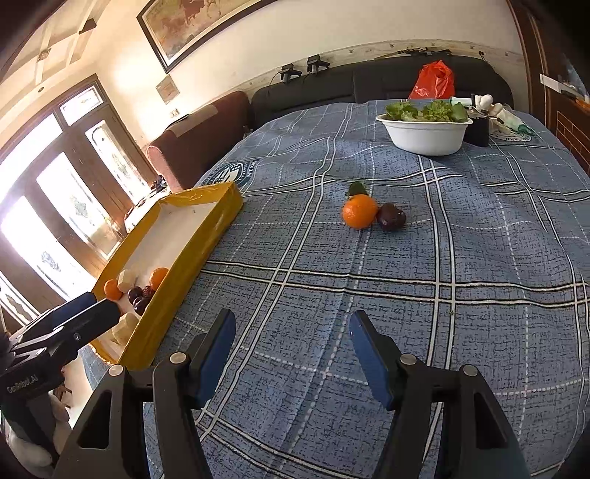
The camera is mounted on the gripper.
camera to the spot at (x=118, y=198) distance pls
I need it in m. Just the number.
2.421

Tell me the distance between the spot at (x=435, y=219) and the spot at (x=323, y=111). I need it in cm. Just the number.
55.3

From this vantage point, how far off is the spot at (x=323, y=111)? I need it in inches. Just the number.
22.7

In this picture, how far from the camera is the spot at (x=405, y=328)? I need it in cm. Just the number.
14.8

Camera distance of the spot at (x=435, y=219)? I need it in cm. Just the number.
19.3

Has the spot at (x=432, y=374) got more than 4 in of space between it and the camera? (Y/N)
N

